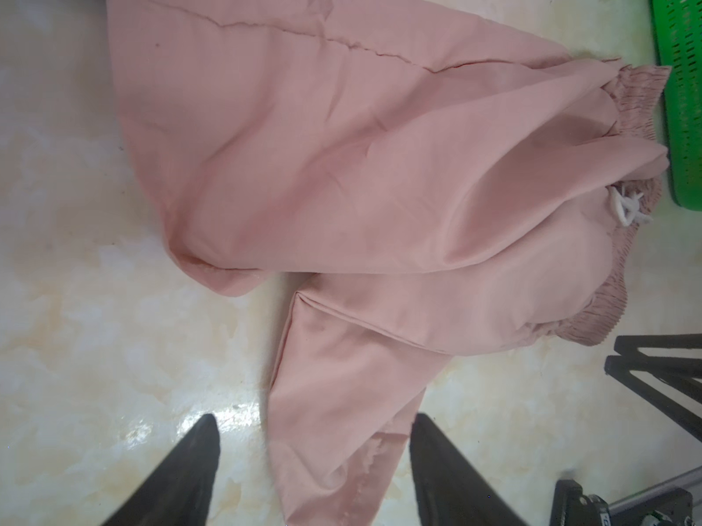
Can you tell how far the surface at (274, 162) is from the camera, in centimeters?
19.3
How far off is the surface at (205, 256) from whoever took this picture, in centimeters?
18.0
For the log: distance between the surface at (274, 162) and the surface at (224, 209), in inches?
1.7
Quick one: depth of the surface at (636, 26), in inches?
15.8
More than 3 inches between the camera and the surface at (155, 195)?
Yes.
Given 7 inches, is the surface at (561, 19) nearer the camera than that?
No.
